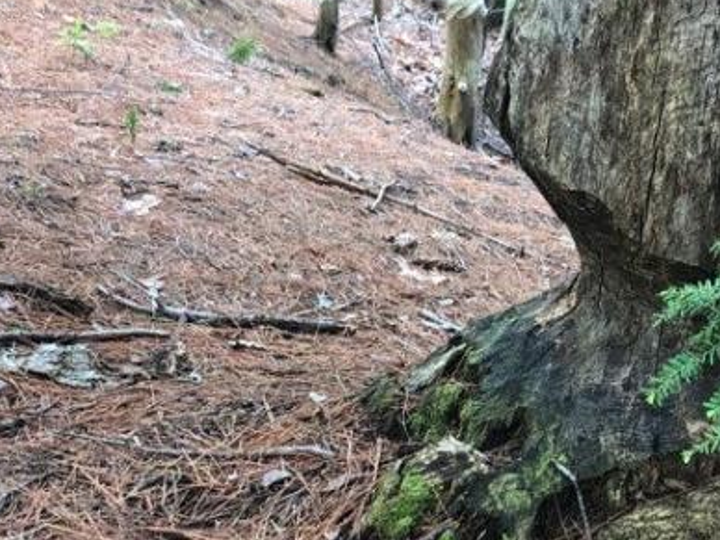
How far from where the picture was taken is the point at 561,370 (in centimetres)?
271

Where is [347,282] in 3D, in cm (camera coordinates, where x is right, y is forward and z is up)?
(-4, 474, -6)

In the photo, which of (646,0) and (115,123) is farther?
(115,123)

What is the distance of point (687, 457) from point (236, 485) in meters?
1.46

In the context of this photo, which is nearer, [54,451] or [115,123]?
[54,451]

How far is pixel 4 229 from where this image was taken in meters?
4.63

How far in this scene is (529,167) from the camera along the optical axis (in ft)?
8.62

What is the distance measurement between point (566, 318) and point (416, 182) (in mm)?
3819

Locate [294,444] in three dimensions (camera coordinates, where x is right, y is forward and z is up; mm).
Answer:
(-190, 3205, -513)

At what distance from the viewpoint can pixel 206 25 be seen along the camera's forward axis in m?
9.87

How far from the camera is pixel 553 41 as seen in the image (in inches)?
99.4

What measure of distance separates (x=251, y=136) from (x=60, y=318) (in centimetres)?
281

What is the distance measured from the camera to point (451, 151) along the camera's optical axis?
26.8 feet

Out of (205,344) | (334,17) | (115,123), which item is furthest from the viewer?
(334,17)

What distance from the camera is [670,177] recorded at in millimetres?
2409

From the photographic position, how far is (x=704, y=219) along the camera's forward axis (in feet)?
7.86

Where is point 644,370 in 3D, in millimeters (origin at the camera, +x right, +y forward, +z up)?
(679, 2553, -238)

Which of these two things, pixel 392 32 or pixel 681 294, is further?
pixel 392 32

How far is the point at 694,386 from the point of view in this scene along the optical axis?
96.6 inches

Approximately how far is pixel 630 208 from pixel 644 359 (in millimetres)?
368

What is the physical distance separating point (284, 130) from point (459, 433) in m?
4.41

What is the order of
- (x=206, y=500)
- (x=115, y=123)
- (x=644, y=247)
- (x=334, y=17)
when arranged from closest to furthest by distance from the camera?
(x=644, y=247), (x=206, y=500), (x=115, y=123), (x=334, y=17)

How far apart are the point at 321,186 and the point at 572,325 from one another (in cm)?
339
